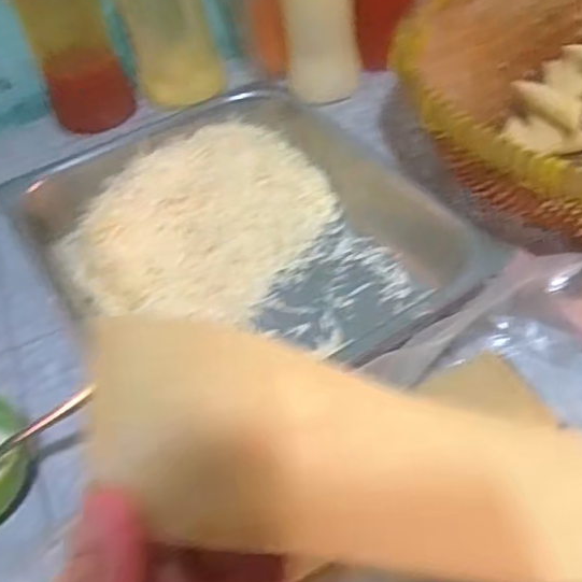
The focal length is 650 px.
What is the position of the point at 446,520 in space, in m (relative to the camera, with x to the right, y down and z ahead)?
(0.050, 0.074, 0.204)

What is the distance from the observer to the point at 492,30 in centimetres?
66.4

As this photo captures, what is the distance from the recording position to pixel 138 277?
48.8 centimetres

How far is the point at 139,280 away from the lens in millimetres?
488

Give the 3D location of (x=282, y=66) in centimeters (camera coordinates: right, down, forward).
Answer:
(-0.7, -23.3, 69.3)

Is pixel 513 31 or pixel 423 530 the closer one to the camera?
pixel 423 530

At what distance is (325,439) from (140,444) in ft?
0.179

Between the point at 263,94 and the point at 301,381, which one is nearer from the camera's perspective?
the point at 301,381

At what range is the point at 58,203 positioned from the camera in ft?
1.763

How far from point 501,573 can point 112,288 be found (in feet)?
1.193

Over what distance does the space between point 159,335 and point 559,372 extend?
300 mm

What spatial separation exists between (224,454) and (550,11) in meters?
0.658

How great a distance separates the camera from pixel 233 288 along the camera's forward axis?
0.502 m

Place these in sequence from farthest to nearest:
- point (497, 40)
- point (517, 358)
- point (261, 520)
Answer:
point (497, 40) → point (517, 358) → point (261, 520)

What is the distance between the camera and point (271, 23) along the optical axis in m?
0.671

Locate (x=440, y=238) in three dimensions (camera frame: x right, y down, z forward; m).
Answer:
(0.107, -0.037, 0.461)

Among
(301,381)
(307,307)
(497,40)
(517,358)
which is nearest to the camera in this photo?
(301,381)

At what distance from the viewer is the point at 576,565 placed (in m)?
0.216

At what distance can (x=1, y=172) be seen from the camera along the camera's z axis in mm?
676

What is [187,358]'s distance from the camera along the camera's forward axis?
202mm

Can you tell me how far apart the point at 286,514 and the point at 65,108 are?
63.6 cm

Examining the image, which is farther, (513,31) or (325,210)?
(513,31)

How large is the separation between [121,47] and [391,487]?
61.3cm
